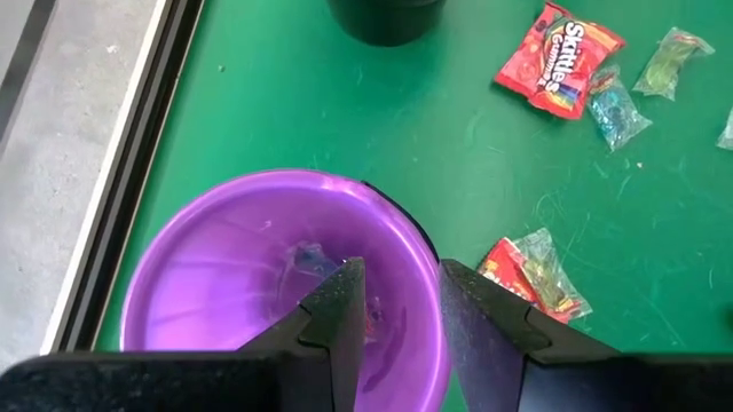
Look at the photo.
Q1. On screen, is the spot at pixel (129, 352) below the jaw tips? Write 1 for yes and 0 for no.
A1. 1.

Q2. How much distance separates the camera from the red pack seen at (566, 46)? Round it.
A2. Measured from the camera, the red pack seen at (566, 46) is 31 centimeters away.

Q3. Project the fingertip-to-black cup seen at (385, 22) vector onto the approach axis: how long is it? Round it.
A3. Looking down the gripper's axis, the fingertips are behind the black cup seen at (385, 22) by 23 centimeters.

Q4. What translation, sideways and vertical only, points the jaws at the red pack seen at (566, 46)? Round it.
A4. Lining up the fingers on the red pack seen at (566, 46) means moving them 16 centimeters right and 8 centimeters up.

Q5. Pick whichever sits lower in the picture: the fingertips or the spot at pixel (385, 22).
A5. The fingertips are lower in the picture.

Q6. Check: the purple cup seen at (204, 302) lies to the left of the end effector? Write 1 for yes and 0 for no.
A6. 1

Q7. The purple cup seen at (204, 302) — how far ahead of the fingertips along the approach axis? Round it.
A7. Along the tool axis, the purple cup seen at (204, 302) sits beyond the tool tip by 11 centimeters.

